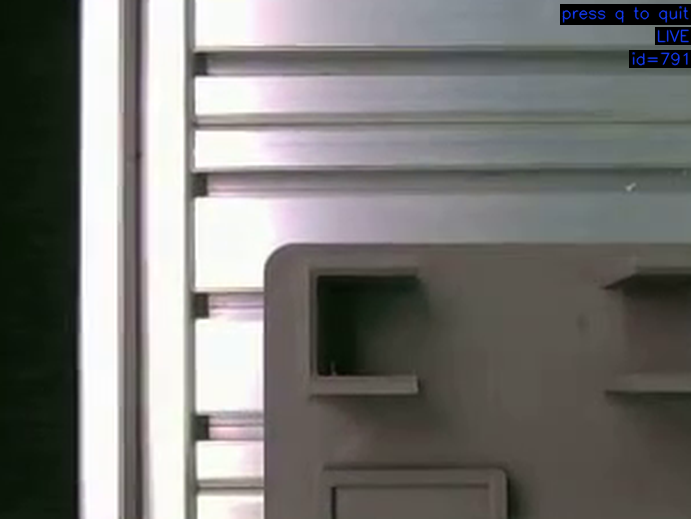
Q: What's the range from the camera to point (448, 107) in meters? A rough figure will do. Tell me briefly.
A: 0.30 m from the camera.
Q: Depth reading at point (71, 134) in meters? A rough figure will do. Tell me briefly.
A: The depth is 1.18 m.
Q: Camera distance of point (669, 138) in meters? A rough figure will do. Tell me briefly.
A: About 0.30 m from the camera.
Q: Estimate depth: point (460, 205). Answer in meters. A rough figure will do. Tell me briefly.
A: I'd estimate 0.30 m.
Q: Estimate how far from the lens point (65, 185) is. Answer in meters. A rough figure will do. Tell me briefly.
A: It's 1.18 m away.
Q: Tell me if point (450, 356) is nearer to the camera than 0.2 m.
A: No
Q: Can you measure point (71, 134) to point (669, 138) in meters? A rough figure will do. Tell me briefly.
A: 1.00 m
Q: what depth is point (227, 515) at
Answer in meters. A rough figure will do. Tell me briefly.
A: Depth: 0.29 m.
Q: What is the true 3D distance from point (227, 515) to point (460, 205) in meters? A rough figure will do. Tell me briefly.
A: Around 0.13 m, point to point.
